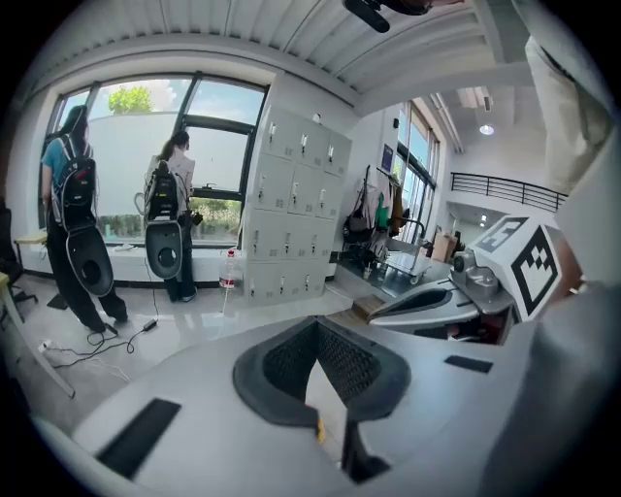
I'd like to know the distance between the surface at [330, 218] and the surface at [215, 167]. roughly 1.48 m
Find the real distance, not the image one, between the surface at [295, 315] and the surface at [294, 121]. roughly 1.82 m
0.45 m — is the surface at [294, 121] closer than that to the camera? no
